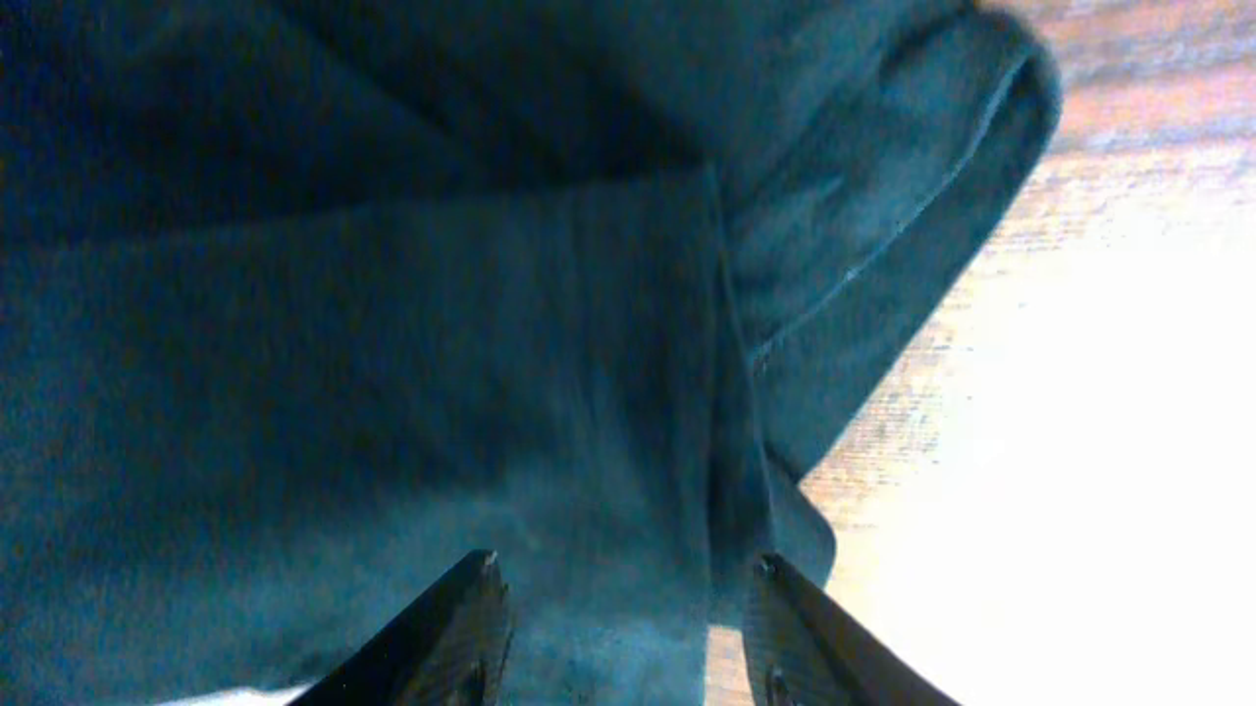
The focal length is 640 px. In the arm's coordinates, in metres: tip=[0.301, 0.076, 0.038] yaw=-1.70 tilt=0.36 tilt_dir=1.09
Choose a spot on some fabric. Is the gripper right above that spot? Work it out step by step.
Fabric: at (424, 173)
Going straight down, the gripper lands at: (694, 454)
Gap right in the image ≈ -0.057 m
Gap up in the image ≈ 0.057 m
Image right, in the arm's axes = (cos(yaw), sin(yaw)) = (cos(-1.70), sin(-1.70)) = (-0.129, -0.992)
Image up, in the arm's axes = (-sin(yaw), cos(yaw)) = (0.992, -0.129)
Move = gap right × image right + gap up × image up = -0.057 × (-0.129, -0.992) + 0.057 × (0.992, -0.129) = (0.064, 0.049) m
New position = tip + move = (0.301, 0.076) + (0.064, 0.049) = (0.365, 0.125) m
Distance to move = √(0.064² + 0.049²) = 0.081 m
Lined up (within 0.02 m)? 0.081 ≥ 0.02, so no
